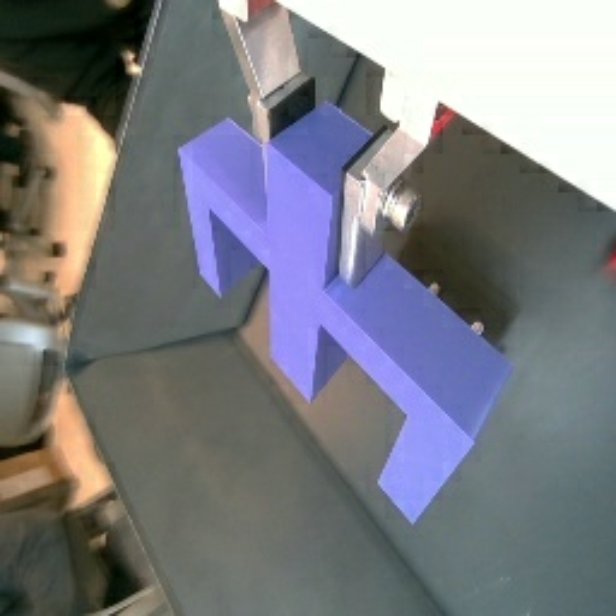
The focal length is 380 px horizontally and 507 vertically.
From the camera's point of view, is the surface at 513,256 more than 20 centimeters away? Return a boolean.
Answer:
True
